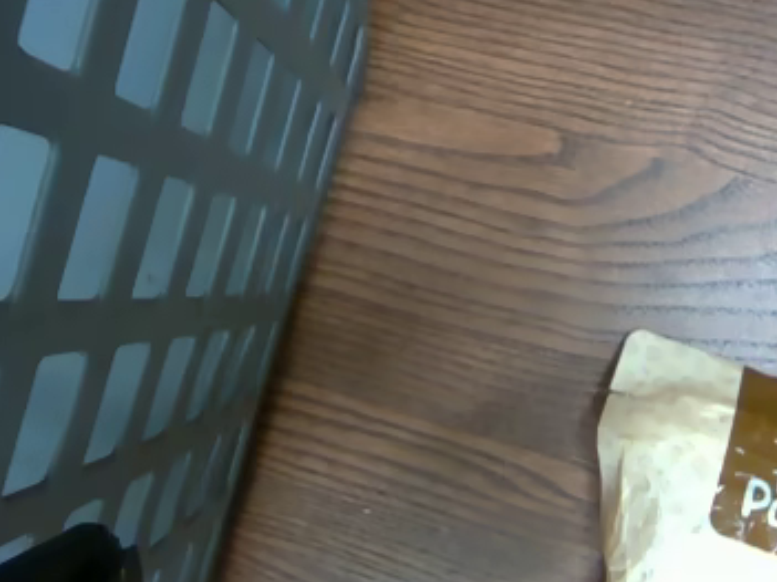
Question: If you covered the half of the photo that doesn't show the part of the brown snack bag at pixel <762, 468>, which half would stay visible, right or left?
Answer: right

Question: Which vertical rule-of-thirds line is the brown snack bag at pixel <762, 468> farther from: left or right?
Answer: left

